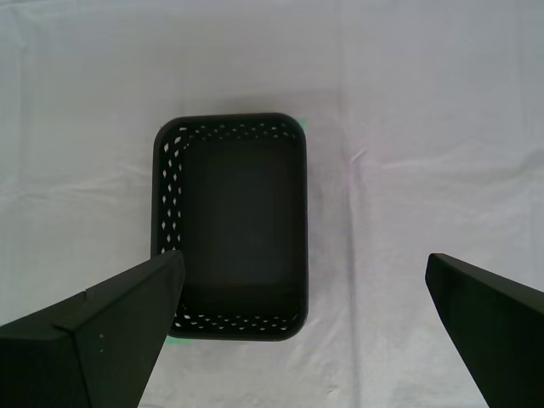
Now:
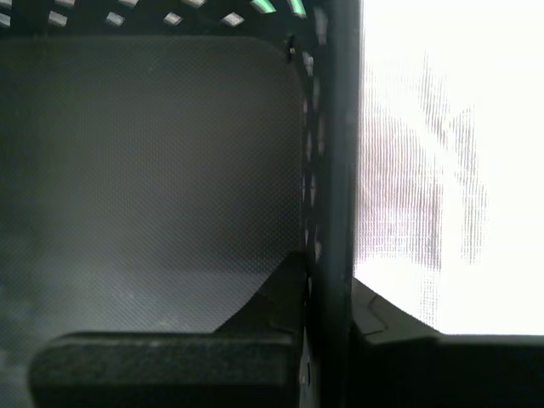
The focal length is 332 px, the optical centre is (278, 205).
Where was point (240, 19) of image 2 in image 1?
[277, 136]
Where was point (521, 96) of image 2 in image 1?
[375, 153]
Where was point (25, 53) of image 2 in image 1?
[207, 148]
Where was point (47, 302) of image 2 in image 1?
[211, 233]
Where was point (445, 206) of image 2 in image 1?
[352, 192]
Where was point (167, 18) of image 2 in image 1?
[255, 136]
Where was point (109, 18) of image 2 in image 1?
[237, 137]
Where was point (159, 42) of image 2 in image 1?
[251, 142]
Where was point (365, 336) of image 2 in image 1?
on the gripper
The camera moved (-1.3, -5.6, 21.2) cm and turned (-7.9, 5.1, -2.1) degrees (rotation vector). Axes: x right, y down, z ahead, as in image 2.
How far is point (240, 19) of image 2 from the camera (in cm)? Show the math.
Match in image 1: (277, 136)
Lens distortion: small
Without the rotation = (277, 136) rotated by (7.9, -5.1, 2.1) degrees = (250, 86)
Shift in y = 86 - 19 = 67 px
Pixels from centre = 86 - 205 = -119 px
Depth = (focal length · move down - pixels from centre · move ahead) / shift = (332 · (-5.6) - (-119) · 21.2) / 67 = (-1859.2 - (-2522.8)) / 67 = 663.6 / 67 = 9.9 cm
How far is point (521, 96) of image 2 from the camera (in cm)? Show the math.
Match in image 1: (375, 153)
Lens distortion: small
Without the rotation = (375, 153) rotated by (7.9, -5.1, 2.1) degrees = (349, 110)
Shift in x = 349 - 521 = -172 px
Pixels from centre = 349 - 278 = 71 px
Depth = (focal length · move right - pixels from centre · move ahead) / shift = (332 · (-1.3) - 71 · 21.2) / (-172) = (-431.6 - 1505.2) / (-172) = -1936.8 / (-172) = 11.3 cm
